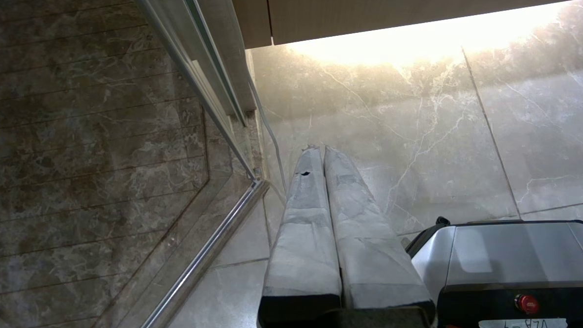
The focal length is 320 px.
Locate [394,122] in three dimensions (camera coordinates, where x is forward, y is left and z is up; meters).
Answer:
(0.799, -0.254, 0.102)

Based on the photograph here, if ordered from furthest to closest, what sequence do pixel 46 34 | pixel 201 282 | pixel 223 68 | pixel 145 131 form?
pixel 46 34, pixel 145 131, pixel 201 282, pixel 223 68

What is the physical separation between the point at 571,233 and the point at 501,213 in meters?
0.27

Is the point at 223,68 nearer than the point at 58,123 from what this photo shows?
Yes

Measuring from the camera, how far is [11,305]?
2.140 ft

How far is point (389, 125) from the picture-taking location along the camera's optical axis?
796 mm

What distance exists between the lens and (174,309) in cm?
65.4

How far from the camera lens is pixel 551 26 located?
2.888 feet

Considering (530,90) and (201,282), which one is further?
(530,90)

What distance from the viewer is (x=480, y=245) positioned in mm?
476

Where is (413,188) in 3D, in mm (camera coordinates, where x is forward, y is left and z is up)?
(752, -286, -59)

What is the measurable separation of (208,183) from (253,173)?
11.2 centimetres

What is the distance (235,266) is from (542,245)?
21.71 inches

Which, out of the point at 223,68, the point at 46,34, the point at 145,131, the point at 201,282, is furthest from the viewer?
the point at 46,34

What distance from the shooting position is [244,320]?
25.77 inches

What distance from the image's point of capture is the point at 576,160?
771mm

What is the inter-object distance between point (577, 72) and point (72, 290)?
1.31 metres

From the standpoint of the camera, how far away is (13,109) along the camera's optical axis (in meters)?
0.78

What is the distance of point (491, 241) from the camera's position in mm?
477

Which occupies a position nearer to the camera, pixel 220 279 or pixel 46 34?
pixel 220 279

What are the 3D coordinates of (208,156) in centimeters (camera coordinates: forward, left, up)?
(74.9, 19.5, 1.6)

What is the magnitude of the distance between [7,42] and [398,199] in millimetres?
1050

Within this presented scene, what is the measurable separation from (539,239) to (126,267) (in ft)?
2.44
